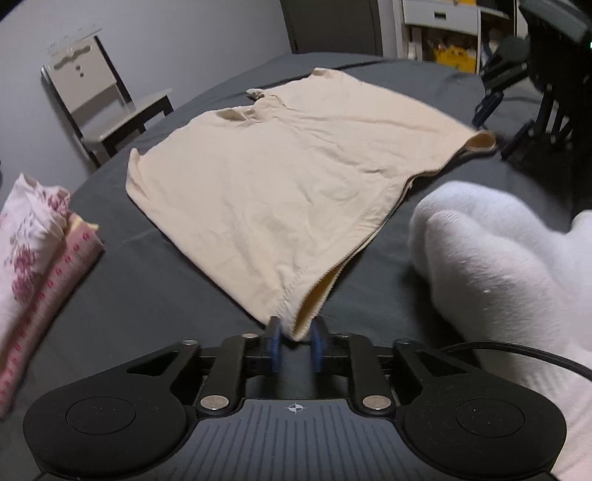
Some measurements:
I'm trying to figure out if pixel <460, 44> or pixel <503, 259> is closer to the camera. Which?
pixel <503, 259>
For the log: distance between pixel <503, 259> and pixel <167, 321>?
22.6 centimetres
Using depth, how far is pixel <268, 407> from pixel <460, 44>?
213.5 centimetres
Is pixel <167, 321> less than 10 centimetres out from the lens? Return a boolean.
false
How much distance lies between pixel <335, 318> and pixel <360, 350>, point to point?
8.6 centimetres
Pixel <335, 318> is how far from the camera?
17.9 centimetres
